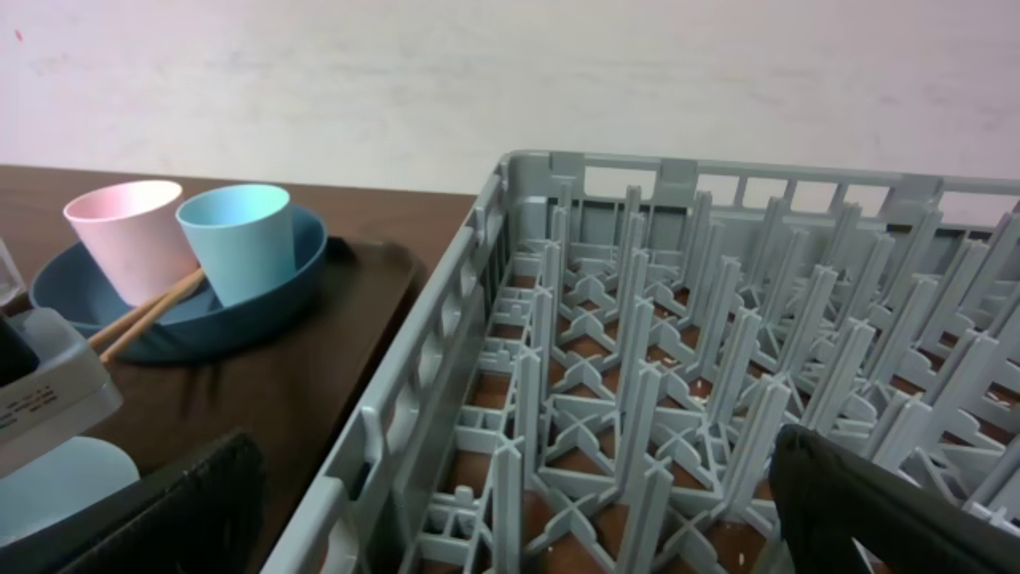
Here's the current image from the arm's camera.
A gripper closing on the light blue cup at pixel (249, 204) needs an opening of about 6.9 cm.
